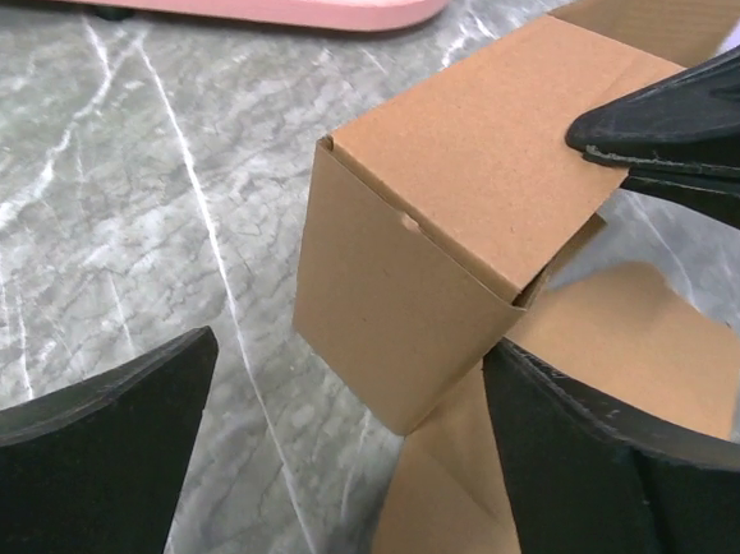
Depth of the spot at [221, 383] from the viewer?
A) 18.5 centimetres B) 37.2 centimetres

A

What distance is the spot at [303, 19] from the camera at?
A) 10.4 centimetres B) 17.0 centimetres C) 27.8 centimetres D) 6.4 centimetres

C

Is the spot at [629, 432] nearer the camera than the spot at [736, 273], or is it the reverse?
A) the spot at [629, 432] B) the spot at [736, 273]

A

